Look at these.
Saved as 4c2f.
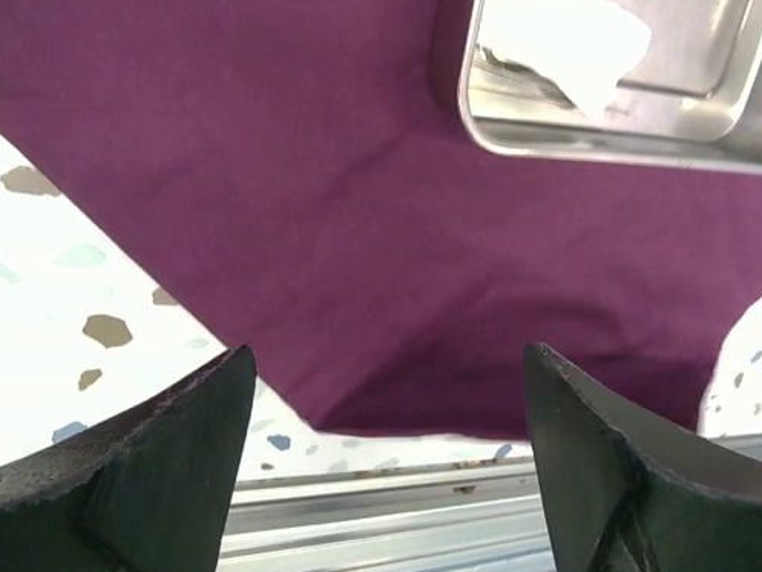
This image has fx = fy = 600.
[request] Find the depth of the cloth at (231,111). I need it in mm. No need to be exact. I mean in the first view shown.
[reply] 248
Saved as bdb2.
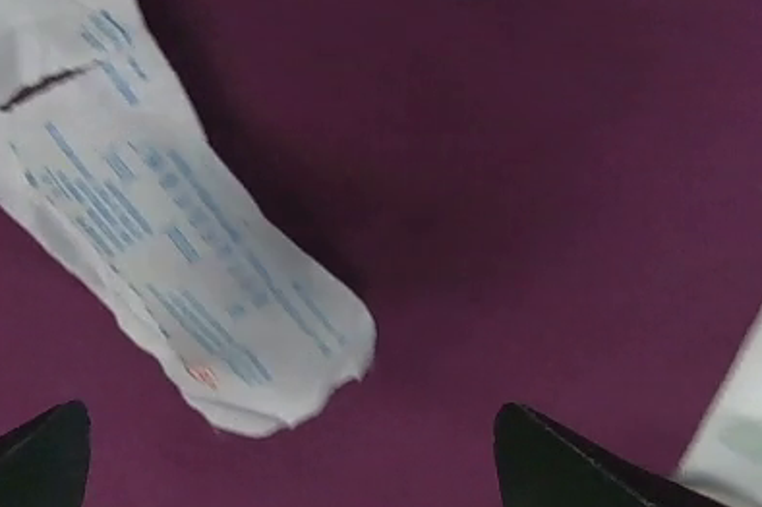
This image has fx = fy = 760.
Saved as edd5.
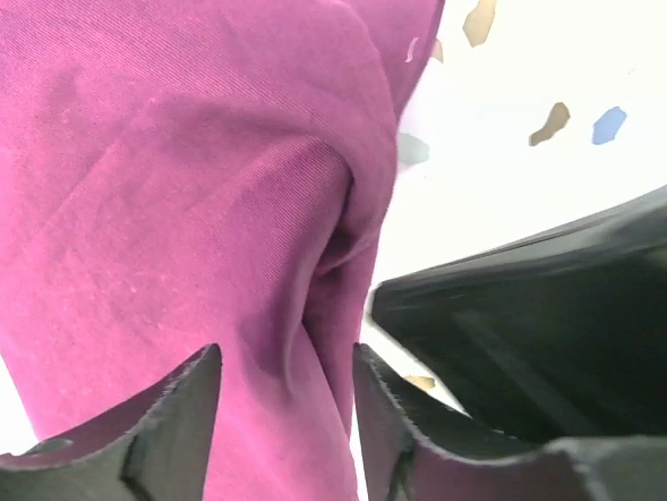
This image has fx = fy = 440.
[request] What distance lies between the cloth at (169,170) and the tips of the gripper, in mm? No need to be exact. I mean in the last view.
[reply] 72
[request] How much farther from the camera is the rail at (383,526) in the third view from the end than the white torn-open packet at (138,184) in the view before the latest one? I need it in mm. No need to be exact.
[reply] 256
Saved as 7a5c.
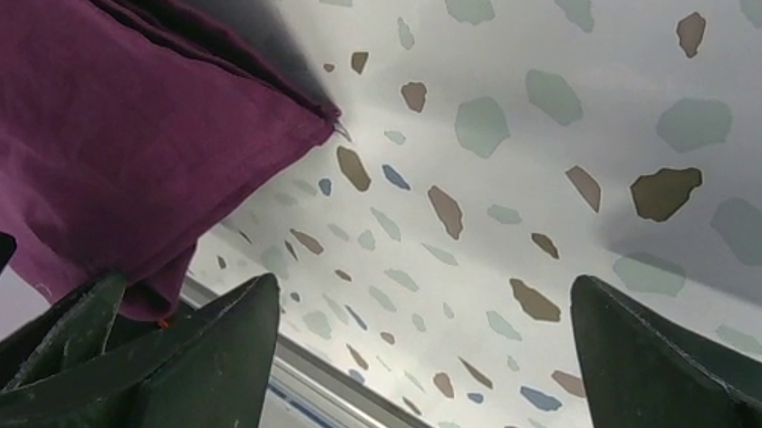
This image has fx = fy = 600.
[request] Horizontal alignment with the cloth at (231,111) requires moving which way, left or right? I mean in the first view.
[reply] left
